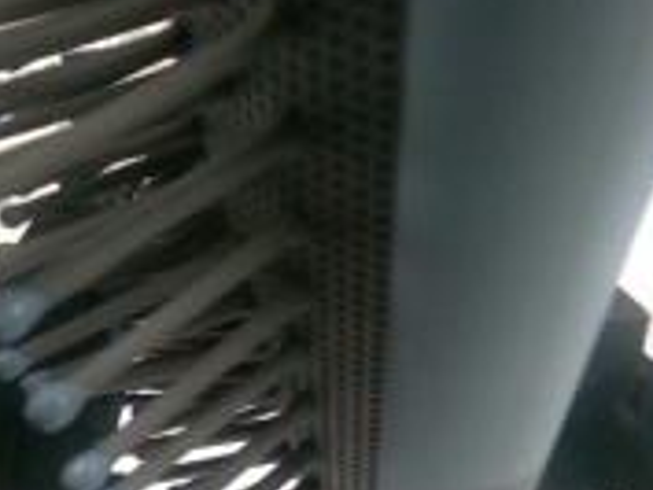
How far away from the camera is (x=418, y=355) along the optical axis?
0.218 feet

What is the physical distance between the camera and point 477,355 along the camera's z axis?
65mm

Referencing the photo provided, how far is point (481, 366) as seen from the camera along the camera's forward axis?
6.5cm

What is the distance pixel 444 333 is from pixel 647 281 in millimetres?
440

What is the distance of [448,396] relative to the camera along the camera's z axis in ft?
0.223

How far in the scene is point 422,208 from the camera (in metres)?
0.058

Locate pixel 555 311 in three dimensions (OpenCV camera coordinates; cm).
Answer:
(1.7, 0.5, 6.2)

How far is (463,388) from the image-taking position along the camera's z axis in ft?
0.221

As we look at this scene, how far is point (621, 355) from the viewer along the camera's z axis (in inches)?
3.43

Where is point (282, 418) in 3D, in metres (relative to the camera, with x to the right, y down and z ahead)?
(-0.005, 0.017, 0.080)

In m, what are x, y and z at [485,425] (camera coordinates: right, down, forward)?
(0.014, 0.016, 0.070)

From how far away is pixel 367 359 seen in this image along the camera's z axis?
2.74 inches

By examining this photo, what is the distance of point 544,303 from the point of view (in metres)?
0.062
